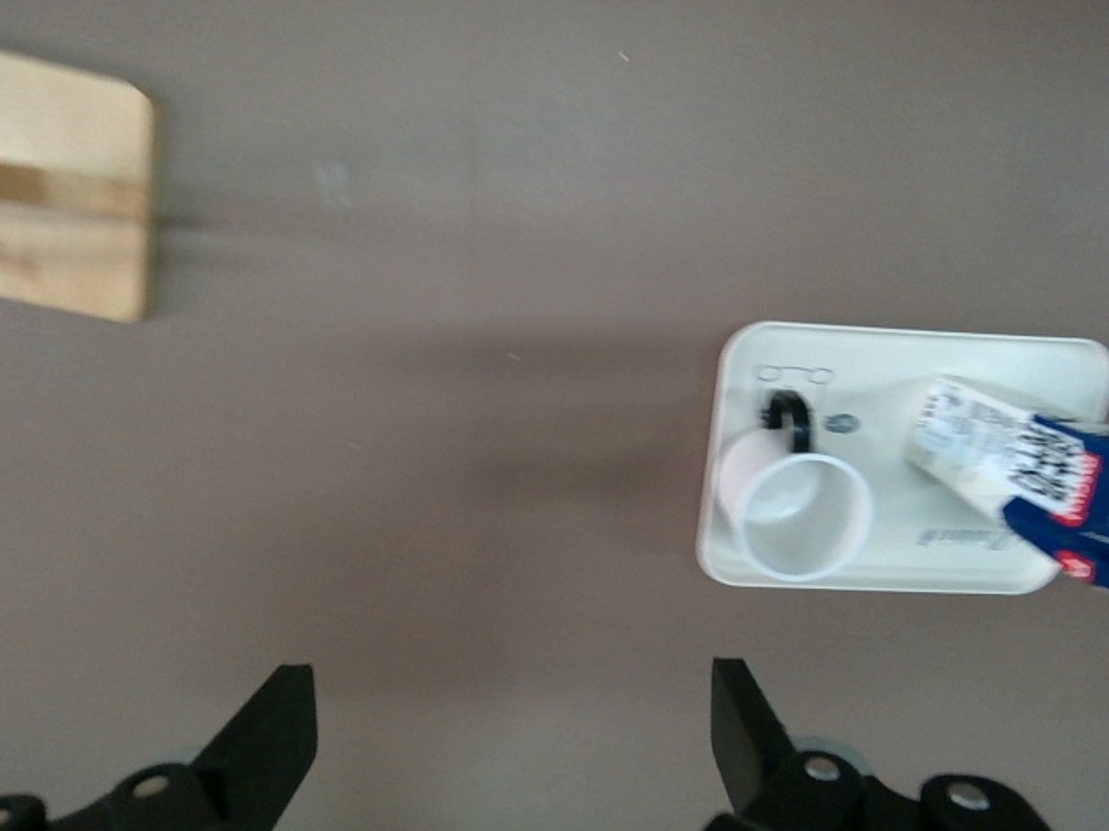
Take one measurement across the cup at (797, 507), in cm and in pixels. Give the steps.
Physical size ≈ 11.9 cm
Edges: (742, 436), (842, 565)
Size in pixels = √((842 - 742)² + (565 - 436)²) = 163 px
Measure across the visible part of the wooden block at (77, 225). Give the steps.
Physical size ≈ 16.1 cm
Edges: (77, 70), (77, 312)
Size in pixels = 312 - 70 = 242 px
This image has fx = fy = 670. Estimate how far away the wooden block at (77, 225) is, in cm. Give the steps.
Depth = focal length · physical size / size in pixels = 670 · 16.1 / 242 = 44.6 cm
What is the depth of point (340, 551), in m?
0.549
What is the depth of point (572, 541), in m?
0.552
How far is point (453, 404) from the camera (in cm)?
51.7
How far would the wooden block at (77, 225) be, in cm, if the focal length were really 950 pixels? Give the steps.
Depth = focal length · physical size / size in pixels = 950 · 16.1 / 242 = 63.2 cm
